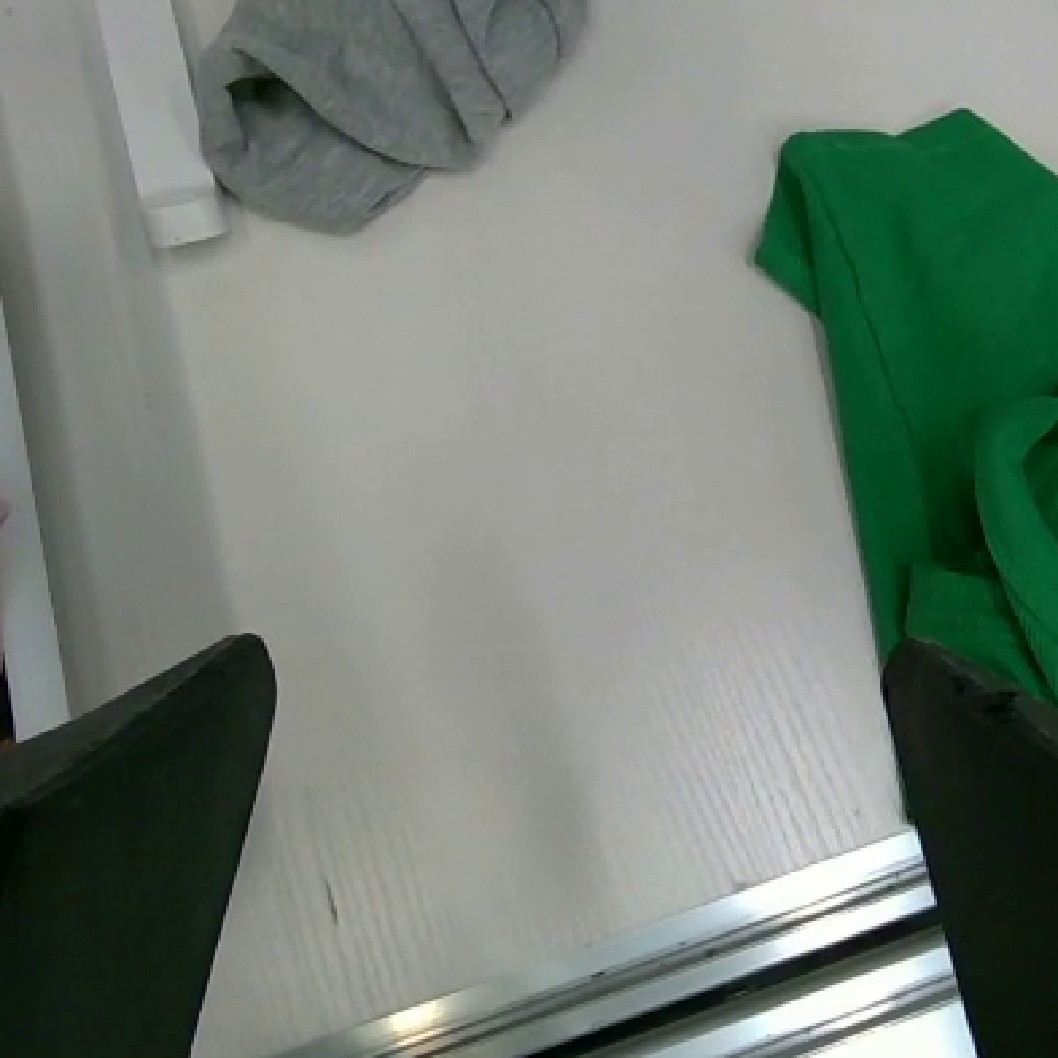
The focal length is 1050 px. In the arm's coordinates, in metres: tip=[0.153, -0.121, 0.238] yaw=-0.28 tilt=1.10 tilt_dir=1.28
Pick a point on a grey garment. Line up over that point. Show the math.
Grey garment: pixel (410, 14)
Going straight down, the gripper lands at: (574, 741)
Offset right in the image ≈ -0.069 m
Offset up in the image ≈ 0.269 m
Image right, in the arm's axes = (cos(yaw), sin(yaw)) = (cos(-0.28), sin(-0.28)) = (0.961, -0.276)
Image up, in the arm's axes = (-sin(yaw), cos(yaw)) = (0.276, 0.961)
Move = offset right · image right + offset up · image up = -0.069 · (0.961, -0.276) + 0.269 · (0.276, 0.961) = (0.008, 0.278) m
Goal = tip + move = (0.153, -0.121) + (0.008, 0.278) = (0.161, 0.157) m
Distance to move = √(0.008² + 0.278²) = 0.278 m
Already lined up (within 0.02 m)? 0.278 ≥ 0.02, so no
